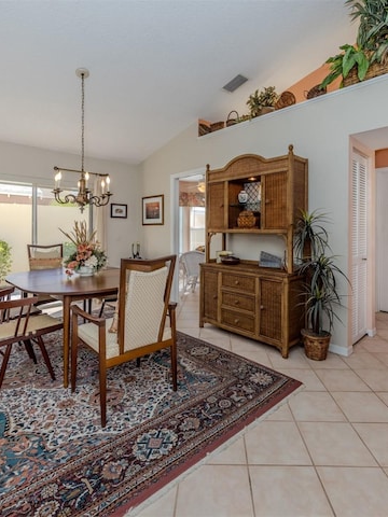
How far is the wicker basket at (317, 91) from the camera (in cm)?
313.1
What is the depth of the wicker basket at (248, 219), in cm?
346.7
